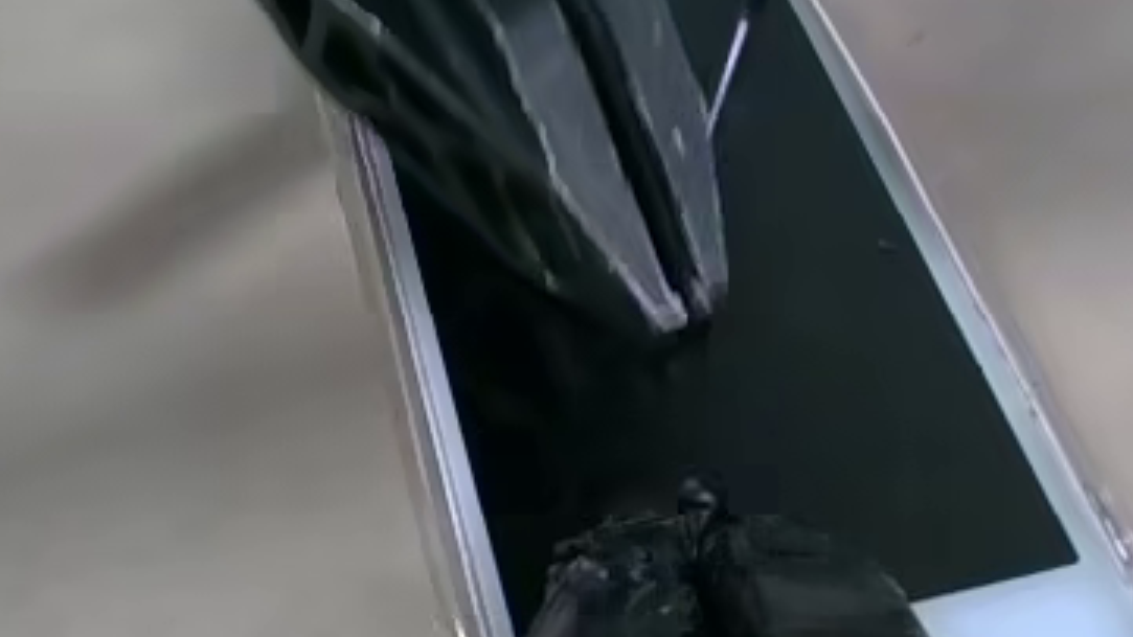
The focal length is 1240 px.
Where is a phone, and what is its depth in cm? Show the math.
Pixel: (852, 400)
Endpoints: (441, 586), (968, 275)
Size in pixels = √((968 - 441)² + (586 - 275)²) = 612 px
Actual size ≈ 6.2 cm
Depth = focal length × actual size / size in pixels = 1240 × 6.2 / 612 = 12.6 cm
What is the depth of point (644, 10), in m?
0.112
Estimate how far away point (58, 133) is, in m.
0.156
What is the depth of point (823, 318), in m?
0.125
